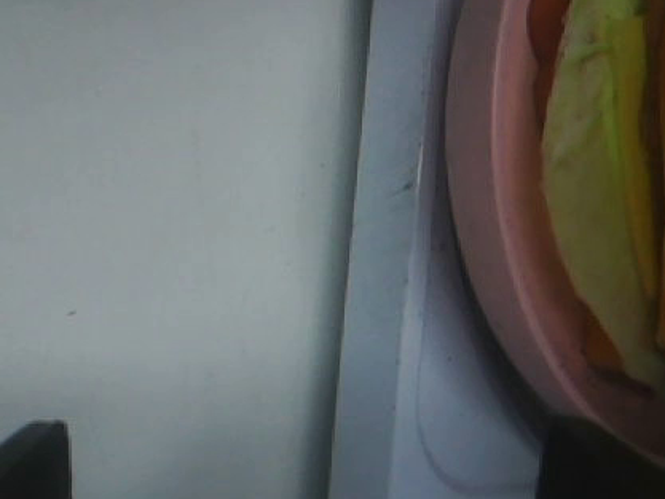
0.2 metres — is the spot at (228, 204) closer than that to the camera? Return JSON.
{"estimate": false}
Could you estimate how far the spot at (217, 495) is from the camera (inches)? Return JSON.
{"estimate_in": 9.6}
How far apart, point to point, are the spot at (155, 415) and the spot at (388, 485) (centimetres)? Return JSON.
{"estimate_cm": 7.6}
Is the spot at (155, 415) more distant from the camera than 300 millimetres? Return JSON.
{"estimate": false}
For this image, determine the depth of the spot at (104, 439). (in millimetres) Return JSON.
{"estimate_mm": 223}
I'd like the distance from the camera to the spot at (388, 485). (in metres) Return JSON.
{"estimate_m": 0.196}
